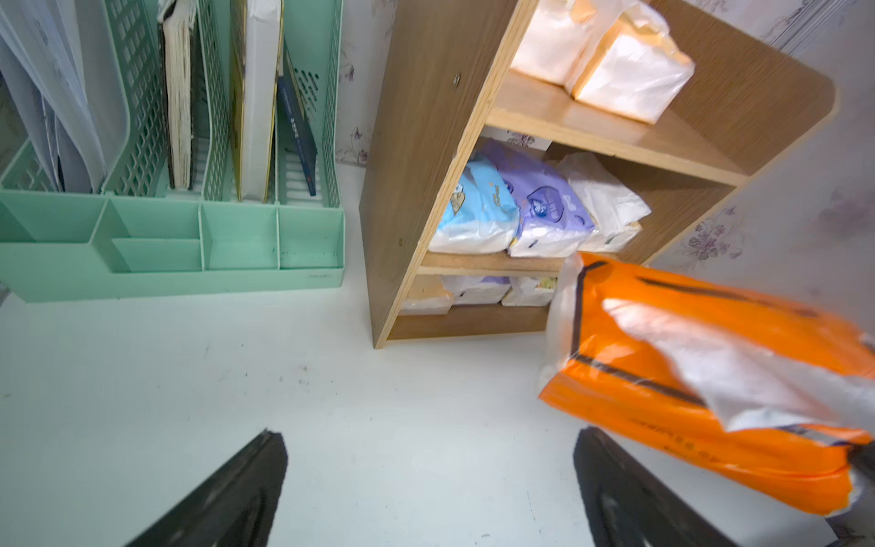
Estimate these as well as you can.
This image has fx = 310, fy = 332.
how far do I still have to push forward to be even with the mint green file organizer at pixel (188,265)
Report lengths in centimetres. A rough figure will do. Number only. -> 28
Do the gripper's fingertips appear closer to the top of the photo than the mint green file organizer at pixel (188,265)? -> no
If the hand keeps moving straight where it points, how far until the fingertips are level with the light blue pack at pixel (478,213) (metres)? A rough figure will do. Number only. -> 0.22
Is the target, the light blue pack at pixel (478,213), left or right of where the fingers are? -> right
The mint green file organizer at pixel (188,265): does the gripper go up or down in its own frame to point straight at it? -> down
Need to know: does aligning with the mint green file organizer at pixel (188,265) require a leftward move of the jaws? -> yes
